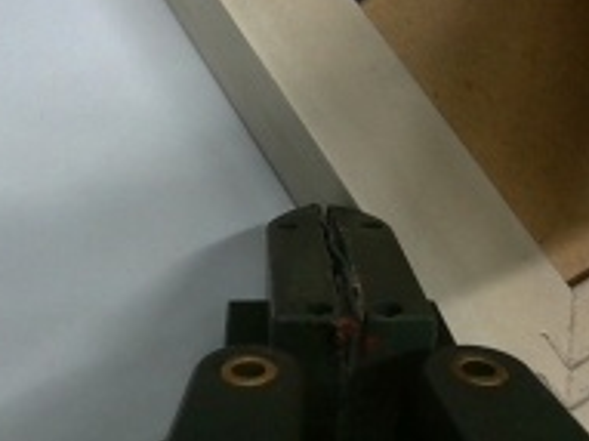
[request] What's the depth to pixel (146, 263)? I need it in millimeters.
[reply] The camera is 114 mm from pixel (146, 263).
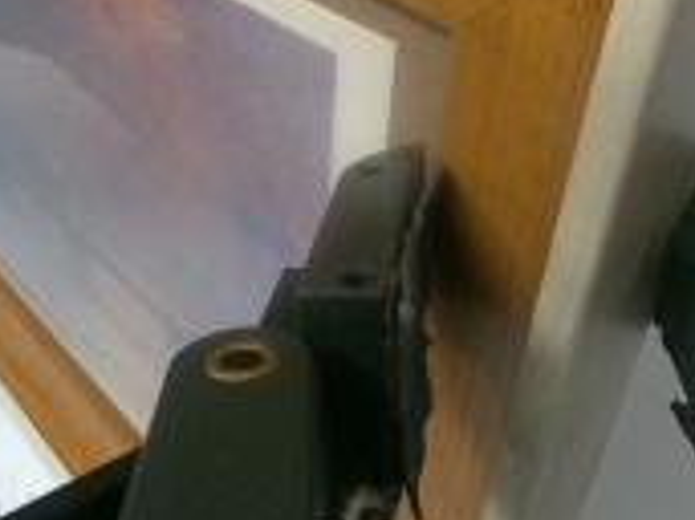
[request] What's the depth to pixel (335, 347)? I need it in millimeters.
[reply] The camera is 73 mm from pixel (335, 347).
